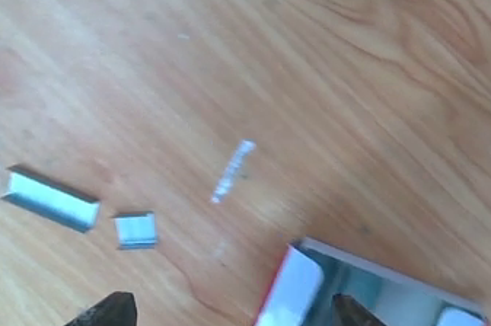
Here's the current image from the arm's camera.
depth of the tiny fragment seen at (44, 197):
213 millimetres
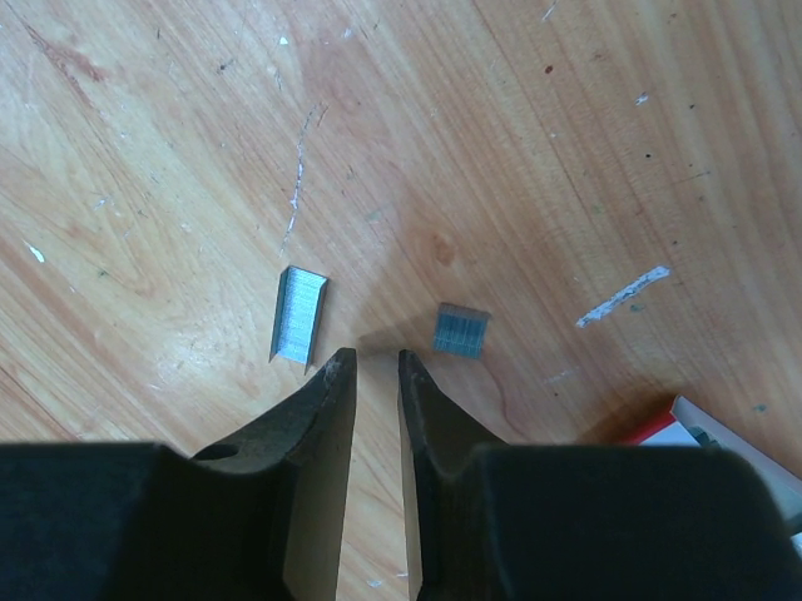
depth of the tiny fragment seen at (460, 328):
140 millimetres
